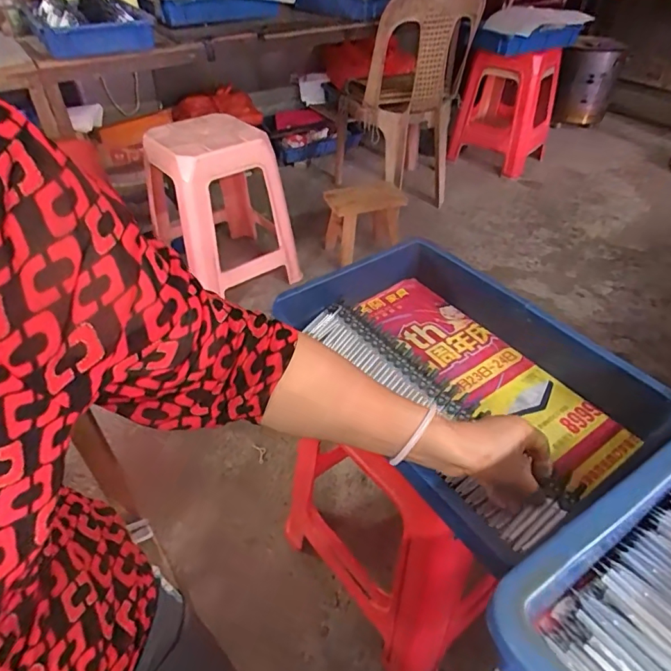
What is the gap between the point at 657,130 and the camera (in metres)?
2.251

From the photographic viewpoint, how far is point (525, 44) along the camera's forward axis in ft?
5.646

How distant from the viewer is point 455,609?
2.278 feet

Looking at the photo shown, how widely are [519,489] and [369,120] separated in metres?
1.388

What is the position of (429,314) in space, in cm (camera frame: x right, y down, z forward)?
(14.1, -3.1, 72.8)

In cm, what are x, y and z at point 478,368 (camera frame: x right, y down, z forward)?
(19.0, 4.4, 64.6)

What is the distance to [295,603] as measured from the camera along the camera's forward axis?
0.870 meters

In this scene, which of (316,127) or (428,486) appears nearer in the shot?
(428,486)

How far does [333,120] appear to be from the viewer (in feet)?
6.414

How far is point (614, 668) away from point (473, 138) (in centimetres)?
209.9

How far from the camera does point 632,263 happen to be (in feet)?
5.050

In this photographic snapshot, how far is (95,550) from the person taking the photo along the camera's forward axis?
35.7cm

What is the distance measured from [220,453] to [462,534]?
740 millimetres

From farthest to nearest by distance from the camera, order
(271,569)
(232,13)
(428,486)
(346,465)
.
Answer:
(232,13), (346,465), (271,569), (428,486)

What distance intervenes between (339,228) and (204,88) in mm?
766

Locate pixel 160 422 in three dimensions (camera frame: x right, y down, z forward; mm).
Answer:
(-131, 65, 361)

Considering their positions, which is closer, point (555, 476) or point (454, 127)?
point (555, 476)

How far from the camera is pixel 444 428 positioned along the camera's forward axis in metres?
0.417

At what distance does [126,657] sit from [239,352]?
227mm

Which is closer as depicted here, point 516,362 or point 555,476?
point 555,476

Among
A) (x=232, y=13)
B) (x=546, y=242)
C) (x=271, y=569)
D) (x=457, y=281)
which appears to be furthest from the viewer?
(x=546, y=242)

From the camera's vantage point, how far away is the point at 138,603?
370 millimetres

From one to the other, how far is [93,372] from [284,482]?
857 millimetres
